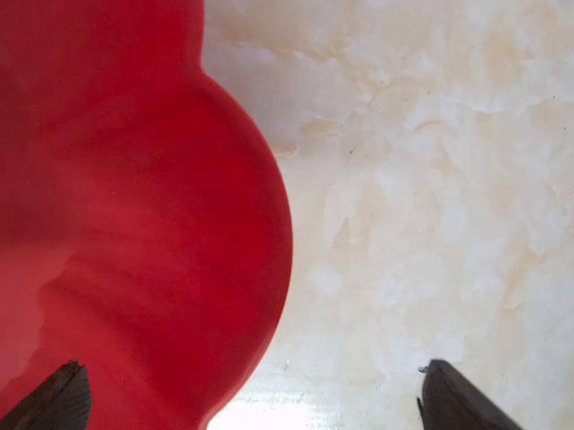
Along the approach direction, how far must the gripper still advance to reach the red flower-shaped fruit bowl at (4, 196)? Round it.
roughly 4 centimetres

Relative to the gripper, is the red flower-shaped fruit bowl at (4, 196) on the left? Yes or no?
yes

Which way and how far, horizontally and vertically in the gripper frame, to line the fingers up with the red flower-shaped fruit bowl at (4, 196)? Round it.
8 centimetres left; 3 centimetres up

